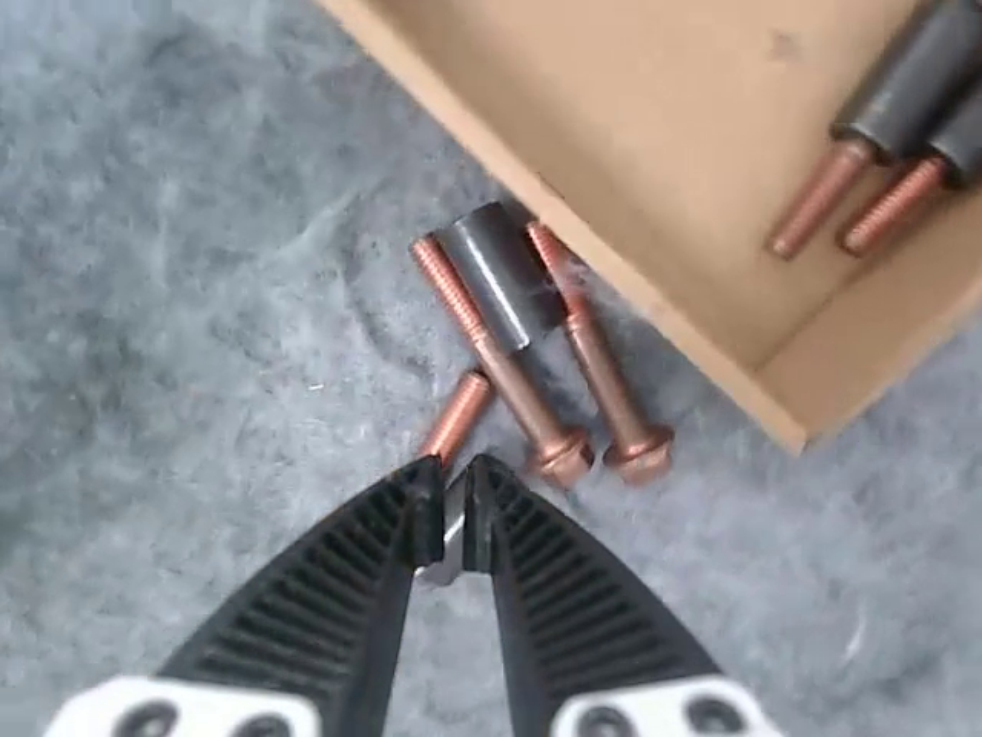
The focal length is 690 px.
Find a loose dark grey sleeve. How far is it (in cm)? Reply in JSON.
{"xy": [494, 275], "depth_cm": 17.2}
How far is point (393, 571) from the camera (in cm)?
10.3
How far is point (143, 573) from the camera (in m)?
0.207
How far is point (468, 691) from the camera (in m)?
0.215
